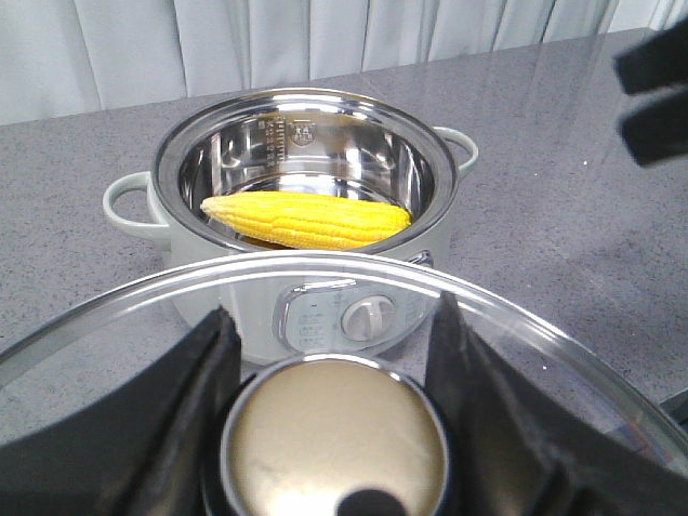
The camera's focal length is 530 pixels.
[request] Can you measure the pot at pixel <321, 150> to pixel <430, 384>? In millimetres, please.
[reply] 411mm.
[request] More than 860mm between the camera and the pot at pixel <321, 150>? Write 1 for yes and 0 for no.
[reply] 0
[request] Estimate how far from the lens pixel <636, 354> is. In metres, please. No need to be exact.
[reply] 0.46m.
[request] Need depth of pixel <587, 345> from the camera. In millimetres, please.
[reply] 463mm.
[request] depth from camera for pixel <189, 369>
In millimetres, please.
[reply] 92mm.
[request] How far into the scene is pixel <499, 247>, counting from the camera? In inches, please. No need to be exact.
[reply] 22in.
